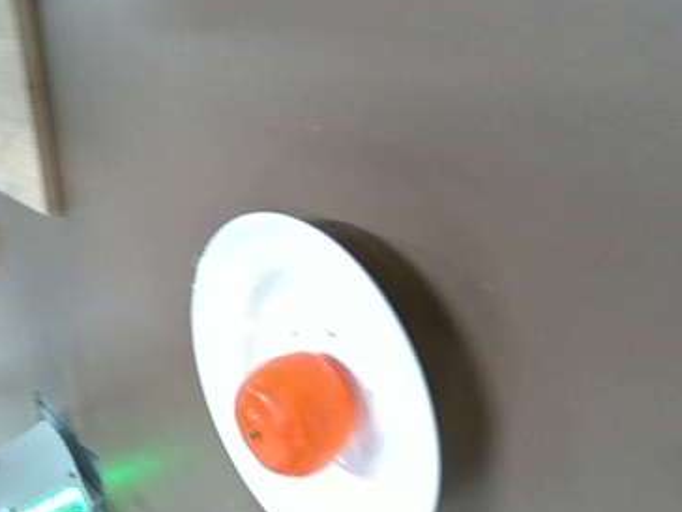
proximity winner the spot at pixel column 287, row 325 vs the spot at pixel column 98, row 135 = spot at pixel column 287, row 325
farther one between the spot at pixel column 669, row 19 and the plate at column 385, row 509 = plate at column 385, row 509
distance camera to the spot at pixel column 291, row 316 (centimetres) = 44
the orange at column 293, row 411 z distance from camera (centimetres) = 38
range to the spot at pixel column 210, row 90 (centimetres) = 47
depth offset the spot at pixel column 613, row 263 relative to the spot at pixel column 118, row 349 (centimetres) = -40
